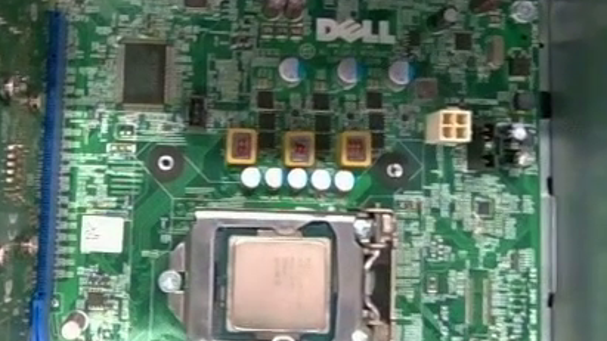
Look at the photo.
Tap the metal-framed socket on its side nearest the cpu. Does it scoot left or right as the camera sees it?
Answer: Right.
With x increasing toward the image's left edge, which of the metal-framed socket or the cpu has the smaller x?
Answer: The metal-framed socket.
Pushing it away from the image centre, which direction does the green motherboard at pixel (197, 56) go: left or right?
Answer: Left.
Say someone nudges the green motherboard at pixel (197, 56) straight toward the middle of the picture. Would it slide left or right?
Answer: Right.
